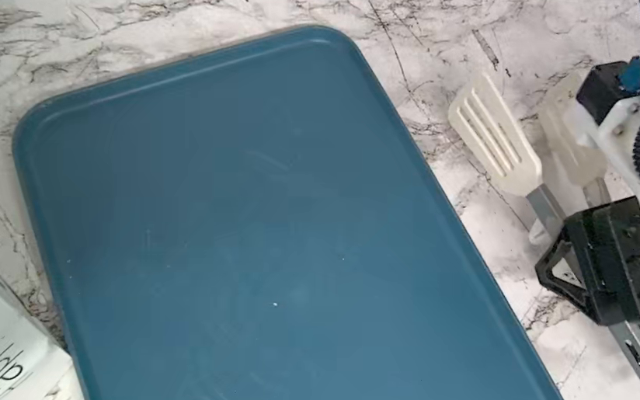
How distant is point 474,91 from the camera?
0.42 m

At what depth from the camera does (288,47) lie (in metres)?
0.43

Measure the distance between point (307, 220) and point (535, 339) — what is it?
185 millimetres

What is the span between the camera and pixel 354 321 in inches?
13.91

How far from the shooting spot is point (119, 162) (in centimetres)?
36.4

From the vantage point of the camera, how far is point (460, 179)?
42.1 centimetres

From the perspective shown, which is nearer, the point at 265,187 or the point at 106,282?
the point at 106,282

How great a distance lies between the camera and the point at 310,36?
1.431 feet

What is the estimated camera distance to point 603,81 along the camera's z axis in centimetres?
32.1

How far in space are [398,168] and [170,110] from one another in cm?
17.8

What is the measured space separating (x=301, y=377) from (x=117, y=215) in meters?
0.16

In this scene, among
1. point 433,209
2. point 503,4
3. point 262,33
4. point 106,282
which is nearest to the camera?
point 106,282

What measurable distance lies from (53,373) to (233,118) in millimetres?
195

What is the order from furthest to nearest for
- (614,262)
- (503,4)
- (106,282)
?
(503,4) → (106,282) → (614,262)

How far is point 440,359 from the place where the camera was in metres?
0.36

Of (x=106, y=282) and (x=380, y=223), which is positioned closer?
(x=106, y=282)

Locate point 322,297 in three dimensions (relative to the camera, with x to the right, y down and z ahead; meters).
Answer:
(0.003, 0.061, 0.355)

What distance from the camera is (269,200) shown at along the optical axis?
373 mm

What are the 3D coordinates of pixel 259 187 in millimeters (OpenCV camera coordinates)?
(-43, -9, 376)

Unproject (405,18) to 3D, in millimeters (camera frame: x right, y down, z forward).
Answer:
(82, -159, 478)

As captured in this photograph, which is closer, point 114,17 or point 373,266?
point 373,266

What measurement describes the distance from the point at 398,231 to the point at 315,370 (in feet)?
0.37

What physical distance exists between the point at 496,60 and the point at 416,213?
18.3 centimetres
